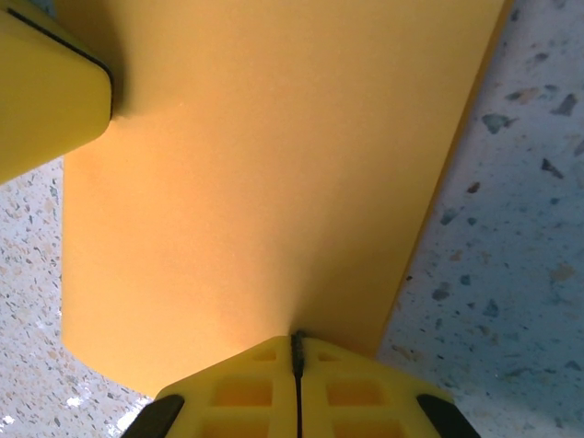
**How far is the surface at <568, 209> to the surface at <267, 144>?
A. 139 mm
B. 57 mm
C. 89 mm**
B.

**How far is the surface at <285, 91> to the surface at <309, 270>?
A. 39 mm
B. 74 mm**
A.

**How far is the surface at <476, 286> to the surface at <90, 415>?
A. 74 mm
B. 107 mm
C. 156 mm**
C.

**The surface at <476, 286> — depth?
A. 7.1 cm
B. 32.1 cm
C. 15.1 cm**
A.

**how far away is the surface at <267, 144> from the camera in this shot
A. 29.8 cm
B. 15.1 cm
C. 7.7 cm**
C.

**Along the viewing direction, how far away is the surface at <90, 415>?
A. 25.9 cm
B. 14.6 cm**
B.

